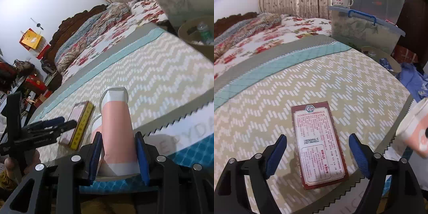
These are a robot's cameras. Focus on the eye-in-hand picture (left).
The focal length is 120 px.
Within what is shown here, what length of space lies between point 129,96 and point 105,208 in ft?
0.70

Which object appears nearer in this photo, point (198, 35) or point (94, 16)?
point (198, 35)

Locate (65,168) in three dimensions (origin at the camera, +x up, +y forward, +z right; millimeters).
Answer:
(-38, 66, -26)

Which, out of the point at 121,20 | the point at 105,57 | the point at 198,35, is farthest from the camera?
the point at 121,20

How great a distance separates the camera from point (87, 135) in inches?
10.32

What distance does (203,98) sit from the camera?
5.38 inches

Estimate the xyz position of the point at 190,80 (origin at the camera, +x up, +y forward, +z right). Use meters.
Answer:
(0.045, 0.166, 0.139)

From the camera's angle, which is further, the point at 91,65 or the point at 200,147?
the point at 91,65

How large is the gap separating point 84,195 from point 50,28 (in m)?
2.62

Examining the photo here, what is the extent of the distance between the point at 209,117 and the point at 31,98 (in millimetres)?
2229

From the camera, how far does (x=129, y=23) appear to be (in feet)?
3.06

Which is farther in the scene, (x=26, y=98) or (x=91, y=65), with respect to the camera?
(x=26, y=98)

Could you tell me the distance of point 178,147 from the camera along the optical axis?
0.13 metres

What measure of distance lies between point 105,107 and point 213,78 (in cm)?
17.2

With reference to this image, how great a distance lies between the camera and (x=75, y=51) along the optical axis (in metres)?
1.42

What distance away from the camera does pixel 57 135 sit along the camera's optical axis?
197 millimetres

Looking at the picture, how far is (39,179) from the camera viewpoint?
0.178ft

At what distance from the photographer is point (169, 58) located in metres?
0.23

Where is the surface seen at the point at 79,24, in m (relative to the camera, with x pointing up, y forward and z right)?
(1.568, 1.935, -0.563)

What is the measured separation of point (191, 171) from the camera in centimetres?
5.6

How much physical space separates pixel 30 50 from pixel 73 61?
4.519 ft

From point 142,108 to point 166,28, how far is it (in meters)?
0.61

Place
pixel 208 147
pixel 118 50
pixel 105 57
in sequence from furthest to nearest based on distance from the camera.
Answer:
pixel 105 57
pixel 118 50
pixel 208 147
